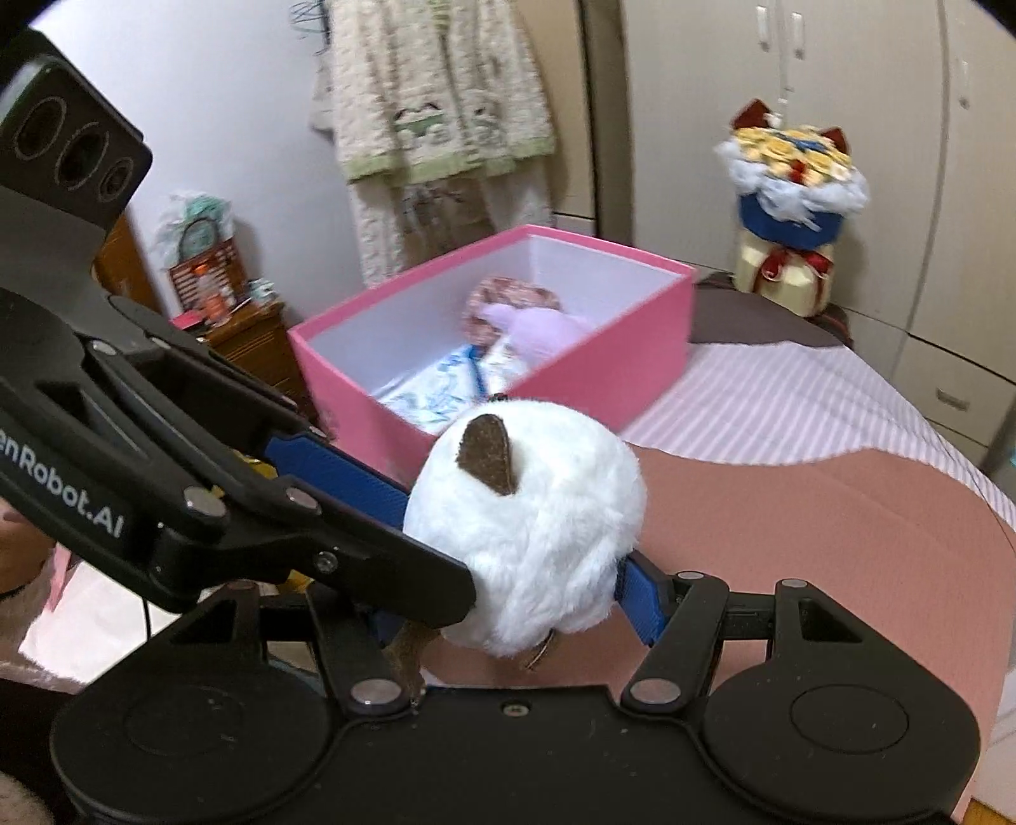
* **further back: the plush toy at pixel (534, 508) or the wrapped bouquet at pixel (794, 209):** The wrapped bouquet.
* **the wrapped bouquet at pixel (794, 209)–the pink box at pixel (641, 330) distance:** 0.507 meters.
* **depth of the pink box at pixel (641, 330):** 0.340 meters.
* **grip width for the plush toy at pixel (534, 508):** 0.059 meters.
